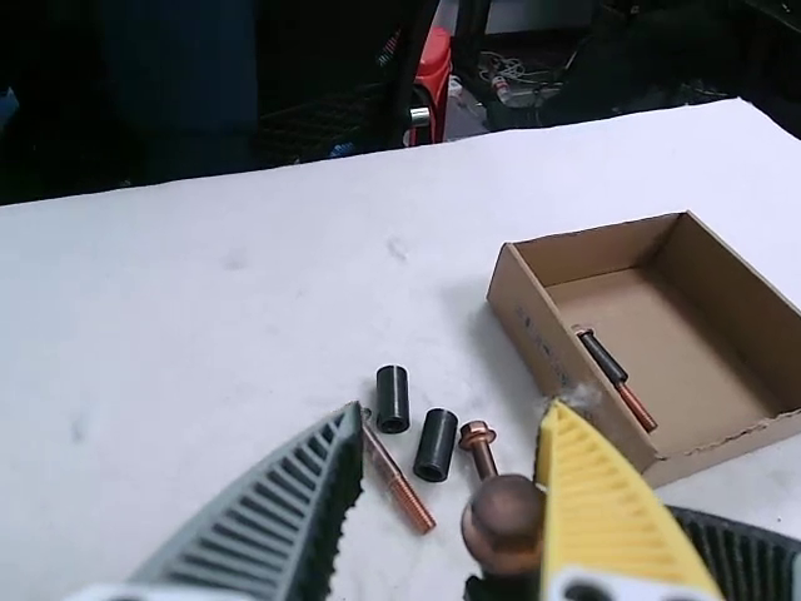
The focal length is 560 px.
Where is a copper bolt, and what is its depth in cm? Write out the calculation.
Position in the image: (477, 438)
Edge pixels: (477, 421), (479, 477)
Size in pixels = sqrt((479 - 477)^2 + (477 - 421)^2) = 56 px
Real size: about 2.9 cm
Distance = focal length * real size / size in pixels = 560 * 2.9 / 56 = 29.0 cm
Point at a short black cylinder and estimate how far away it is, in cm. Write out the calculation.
Position in the image: (434, 451)
Edge pixels: (428, 481), (445, 409)
Size in pixels = sqrt((445 - 428)^2 + (481 - 409)^2) = 74 px
Real size: about 4.0 cm
Distance = focal length * real size / size in pixels = 560 * 4.0 / 74 = 30.3 cm
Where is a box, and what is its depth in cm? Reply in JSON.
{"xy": [705, 338], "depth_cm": 41.0}
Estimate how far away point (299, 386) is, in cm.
33.6
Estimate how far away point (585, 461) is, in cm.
10.1
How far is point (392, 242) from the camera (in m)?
0.425
